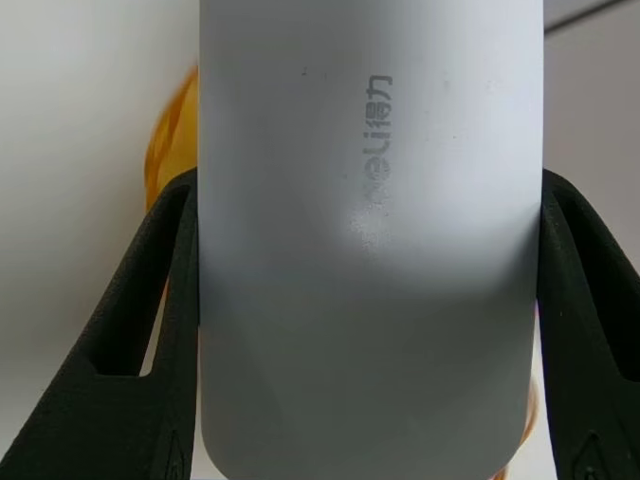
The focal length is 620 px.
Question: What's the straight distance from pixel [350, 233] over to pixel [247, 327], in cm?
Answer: 2.6

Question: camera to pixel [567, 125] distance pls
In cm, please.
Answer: 25.2

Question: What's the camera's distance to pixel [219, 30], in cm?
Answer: 10.5

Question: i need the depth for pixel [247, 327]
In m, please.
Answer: 0.113

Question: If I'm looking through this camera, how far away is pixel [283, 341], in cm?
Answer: 11.4

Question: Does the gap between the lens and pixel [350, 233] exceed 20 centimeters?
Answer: no

